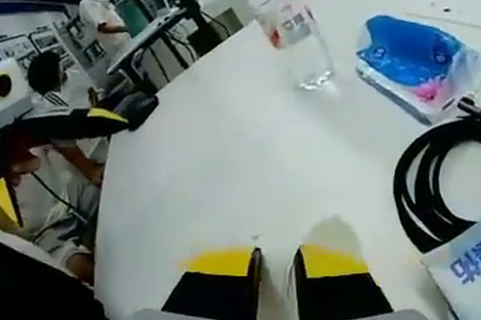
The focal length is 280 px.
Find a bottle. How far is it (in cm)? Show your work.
Pixel: (285, 17)
Edges: (263, 29), (306, 4)
Apparent size = sqrt((306 - 263)^2 + (29 - 4)^2) = 50 px
Real size: about 5.5 cm
Depth = focal length * real size / apparent size = 280 * 5.5 / 50 = 30.8 cm
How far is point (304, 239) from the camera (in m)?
0.204
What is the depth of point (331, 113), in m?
0.302
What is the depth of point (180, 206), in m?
0.310
